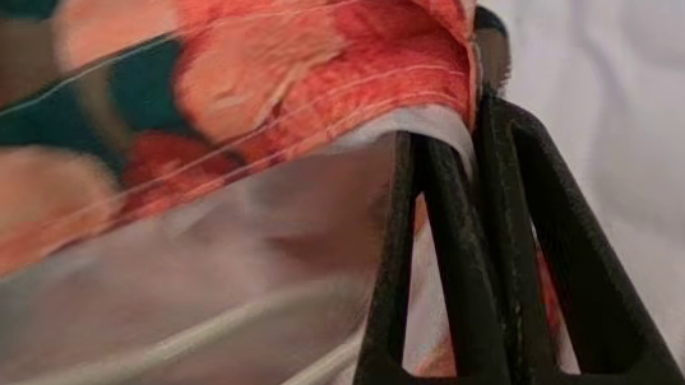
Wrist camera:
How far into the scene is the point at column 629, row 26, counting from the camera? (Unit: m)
0.327 meters
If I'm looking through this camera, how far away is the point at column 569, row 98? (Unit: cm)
33.7 centimeters
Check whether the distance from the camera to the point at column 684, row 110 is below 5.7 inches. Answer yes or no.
no
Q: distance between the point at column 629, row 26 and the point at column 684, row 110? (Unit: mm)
43 millimeters
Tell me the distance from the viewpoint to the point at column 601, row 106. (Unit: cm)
32.8 centimeters
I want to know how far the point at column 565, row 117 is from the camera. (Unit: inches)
13.3 inches
